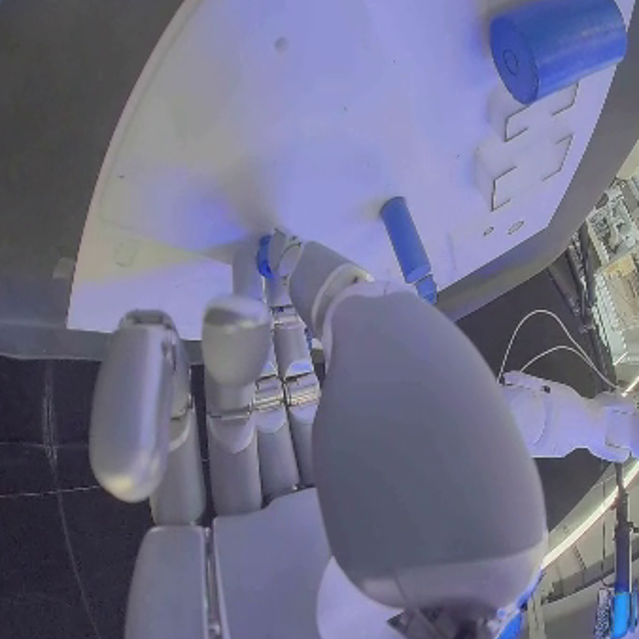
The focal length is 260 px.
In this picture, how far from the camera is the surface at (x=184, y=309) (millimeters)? 185 mm
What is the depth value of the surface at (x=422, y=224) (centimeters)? 18.6 cm
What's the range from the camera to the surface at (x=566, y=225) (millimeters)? 312 mm
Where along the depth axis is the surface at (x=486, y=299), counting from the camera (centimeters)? 58.3 cm
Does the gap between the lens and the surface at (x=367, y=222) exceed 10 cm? yes
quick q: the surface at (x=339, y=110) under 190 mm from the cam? yes
